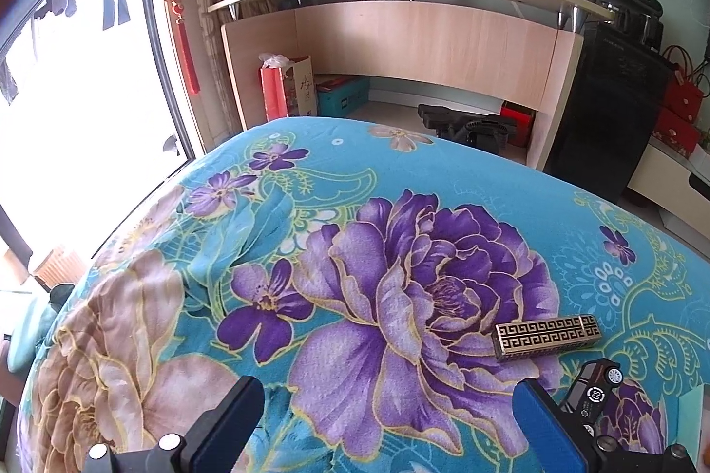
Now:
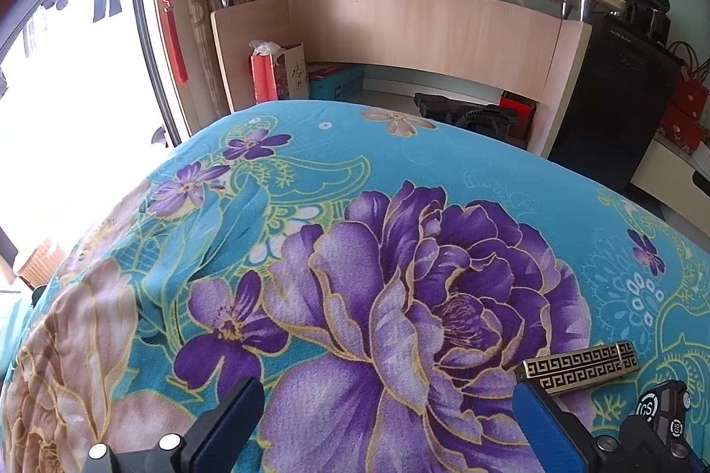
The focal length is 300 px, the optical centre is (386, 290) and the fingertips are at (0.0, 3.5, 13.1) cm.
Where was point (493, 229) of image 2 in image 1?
[477, 227]
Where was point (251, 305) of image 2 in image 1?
[283, 284]
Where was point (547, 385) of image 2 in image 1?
[516, 344]
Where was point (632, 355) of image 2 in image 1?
[594, 326]
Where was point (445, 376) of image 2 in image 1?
[434, 336]
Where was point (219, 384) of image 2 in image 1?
[256, 345]
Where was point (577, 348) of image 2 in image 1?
[544, 319]
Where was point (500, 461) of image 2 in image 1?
[480, 405]
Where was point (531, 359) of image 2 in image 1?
[502, 324]
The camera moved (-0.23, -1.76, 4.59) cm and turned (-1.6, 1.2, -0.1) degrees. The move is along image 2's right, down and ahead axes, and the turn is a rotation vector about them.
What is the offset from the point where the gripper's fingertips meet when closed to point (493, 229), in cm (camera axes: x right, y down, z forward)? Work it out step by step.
Match in image 1: (477, 227)
Lens distortion: too large to triangulate
Depth ~ 18.8 cm
Right of the camera ~ 7.2 cm
Down from the camera ~ -4.1 cm
From the fingertips = (right, down, depth) - fingertips = (7.2, -4.1, 18.8) - (0.0, 3.5, 13.1) = (7.2, -7.6, 5.7) cm
Between the fingers? no
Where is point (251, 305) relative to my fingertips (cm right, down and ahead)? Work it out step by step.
Match in image 1: (283, 284)
Lens distortion: small
Without the rotation = (283, 284) rotated by (1.6, -1.2, 0.1) degrees = (276, 275)
Disparity in y = 275 - 305 = -30 px
Pixels from centre = 275 - 290 = -15 px
Depth = (focal length * move down - pixels from centre * move ahead) / disparity = (300 * (-1.76) - (-15) * 4.59) / (-30) = (-528 - (-68.85)) / (-30) = -459.15 / (-30) = 15.3 cm
Right of the camera ~ -7.4 cm
Down from the camera ~ 0.8 cm
From the fingertips = (right, down, depth) - fingertips = (-7.4, 0.8, 15.3) - (0.0, 3.5, 13.1) = (-7.4, -2.7, 2.2) cm
Between the fingers? no
